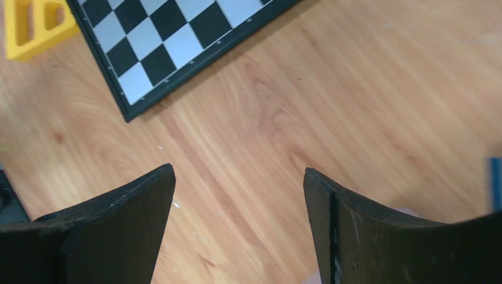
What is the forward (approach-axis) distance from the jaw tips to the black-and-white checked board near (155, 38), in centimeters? 18.1 centimeters
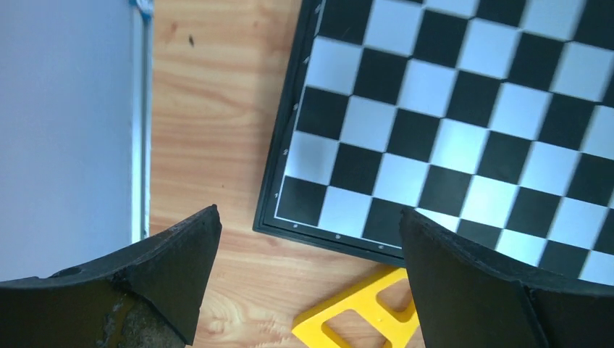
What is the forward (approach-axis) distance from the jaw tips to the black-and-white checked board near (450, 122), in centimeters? 9.9 centimeters
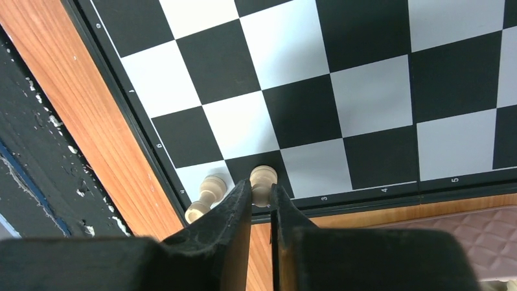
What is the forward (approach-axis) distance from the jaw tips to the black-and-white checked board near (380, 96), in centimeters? 2.8 centimeters
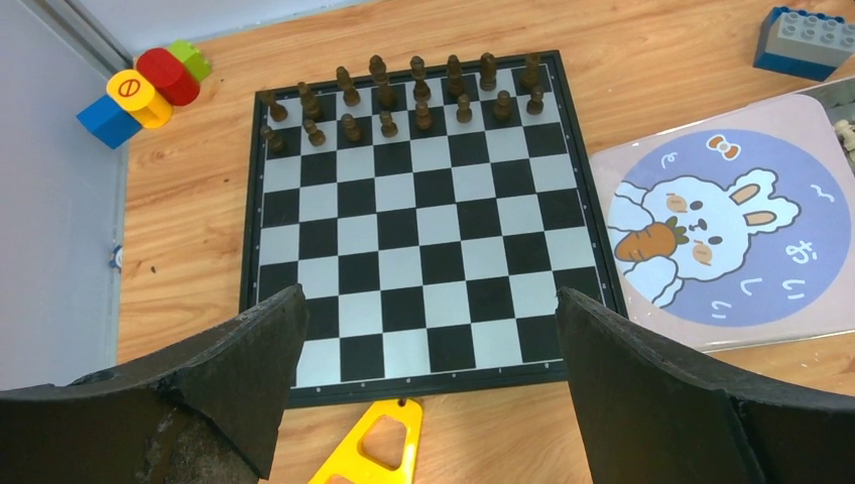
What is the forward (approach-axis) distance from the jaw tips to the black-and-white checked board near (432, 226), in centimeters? 17.1 centimeters
